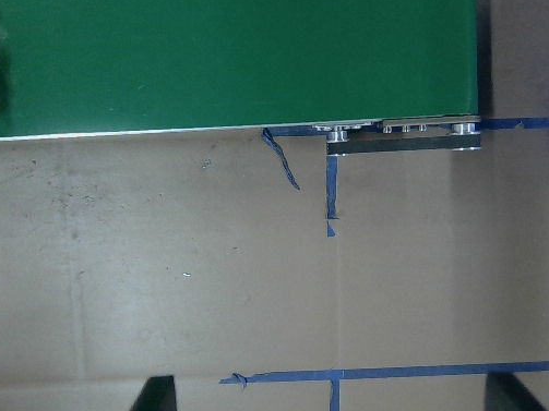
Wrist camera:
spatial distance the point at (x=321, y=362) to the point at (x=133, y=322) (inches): 7.3
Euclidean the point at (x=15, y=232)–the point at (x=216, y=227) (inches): 7.5
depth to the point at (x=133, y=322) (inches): 19.5
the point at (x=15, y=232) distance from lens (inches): 19.2
